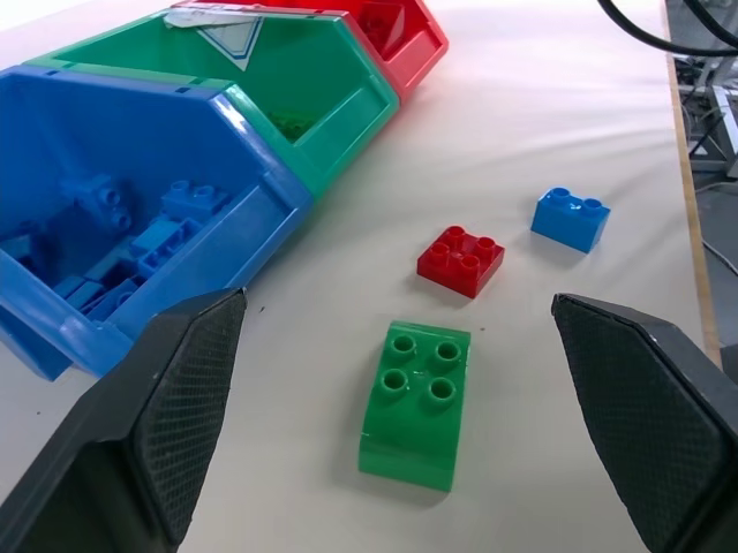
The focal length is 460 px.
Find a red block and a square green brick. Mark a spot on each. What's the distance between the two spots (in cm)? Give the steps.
Red block: pixel (459, 262), depth ~ 21.3 cm
Square green brick: pixel (408, 444), depth ~ 15.0 cm
Offset in the image plane ~ 6.9 cm
Depth offset = 21.3 - 15.0 = 6.3 cm
Distance = sqrt(offset in the image plane**2 + depth offset**2) = sqrt(6.9**2 + 6.3**2) = 9.3 cm
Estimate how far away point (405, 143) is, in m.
0.33
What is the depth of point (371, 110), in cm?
27.0
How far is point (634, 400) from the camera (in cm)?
7.2
